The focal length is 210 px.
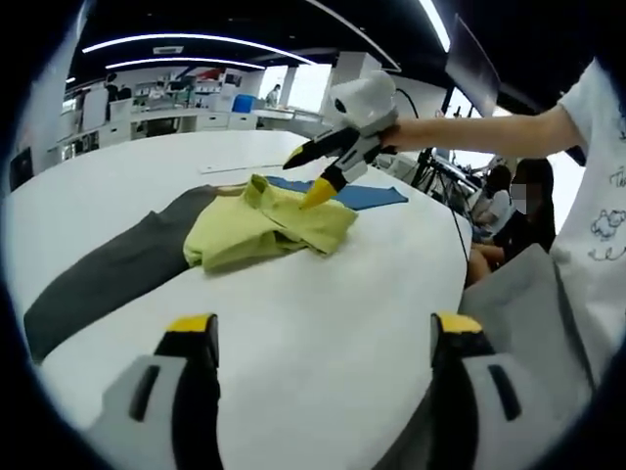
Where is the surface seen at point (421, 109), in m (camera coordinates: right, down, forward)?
(2.513, -3.057, 4.139)

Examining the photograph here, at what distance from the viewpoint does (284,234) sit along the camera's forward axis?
290 mm

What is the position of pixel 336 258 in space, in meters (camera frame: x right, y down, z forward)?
(0.022, 0.041, 0.304)

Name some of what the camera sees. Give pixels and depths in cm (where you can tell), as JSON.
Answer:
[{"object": "blue cloth", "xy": [362, 197], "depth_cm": 53.5}, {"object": "yellow-green garment", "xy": [263, 220], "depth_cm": 30.7}, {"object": "dark grey template sheet", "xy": [107, 270]}, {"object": "person sits", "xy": [518, 220]}]

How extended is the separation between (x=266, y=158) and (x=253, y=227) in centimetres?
43.8

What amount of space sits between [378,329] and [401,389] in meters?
0.08

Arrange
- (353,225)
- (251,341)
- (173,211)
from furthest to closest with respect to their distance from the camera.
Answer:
(353,225)
(173,211)
(251,341)

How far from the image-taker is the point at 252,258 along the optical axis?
10.09 inches

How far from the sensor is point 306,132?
2665 millimetres

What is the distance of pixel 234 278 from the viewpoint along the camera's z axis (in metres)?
0.22

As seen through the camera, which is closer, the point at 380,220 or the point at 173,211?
the point at 173,211

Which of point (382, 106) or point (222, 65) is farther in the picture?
point (222, 65)

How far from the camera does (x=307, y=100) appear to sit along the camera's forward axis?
5330mm

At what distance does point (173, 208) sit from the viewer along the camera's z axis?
0.28 m

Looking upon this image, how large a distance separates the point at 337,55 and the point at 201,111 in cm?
418.9

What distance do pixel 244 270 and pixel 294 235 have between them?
0.300ft

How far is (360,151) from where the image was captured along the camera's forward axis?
24.9 centimetres

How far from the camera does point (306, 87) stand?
525.5cm
